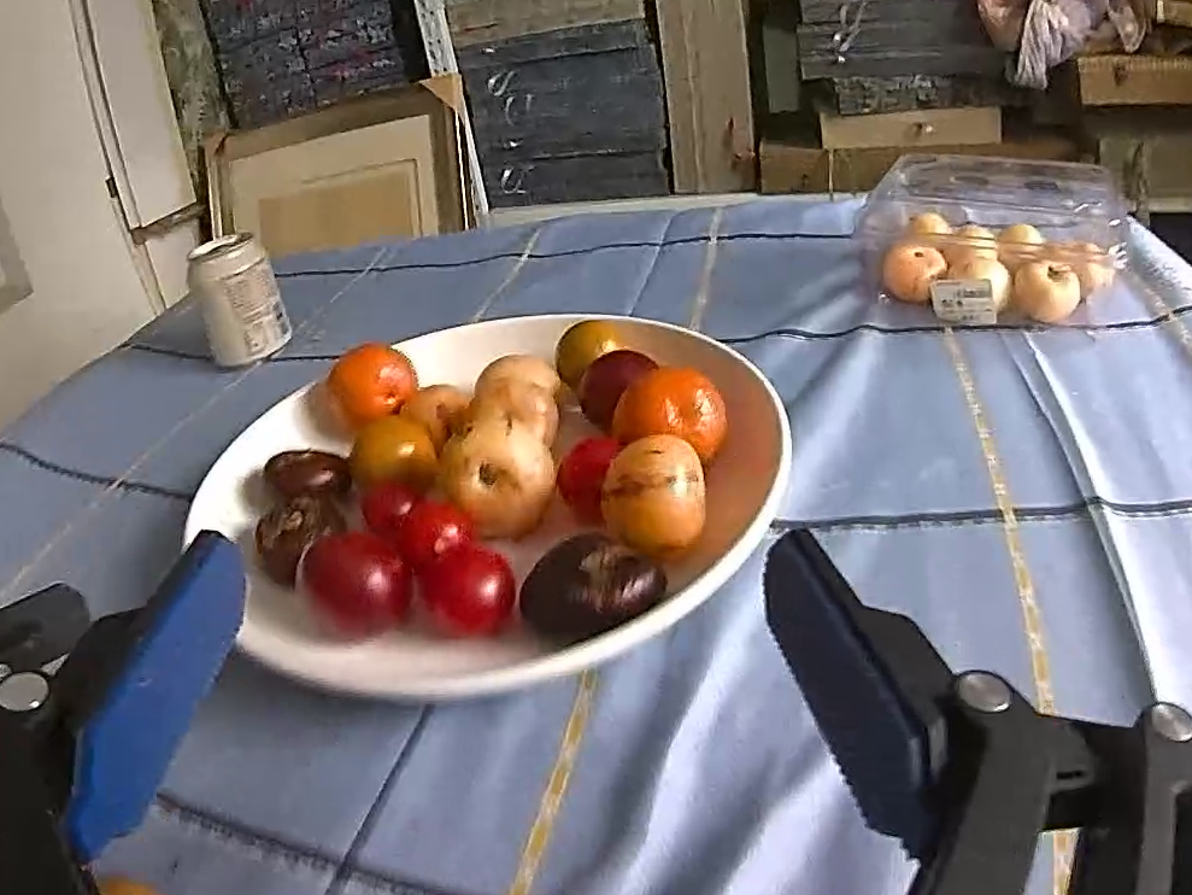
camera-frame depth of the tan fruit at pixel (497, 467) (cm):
27.7
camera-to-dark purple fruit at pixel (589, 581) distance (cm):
22.6
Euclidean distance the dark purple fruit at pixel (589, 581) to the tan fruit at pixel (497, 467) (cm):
6.6
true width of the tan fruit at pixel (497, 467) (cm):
4.5
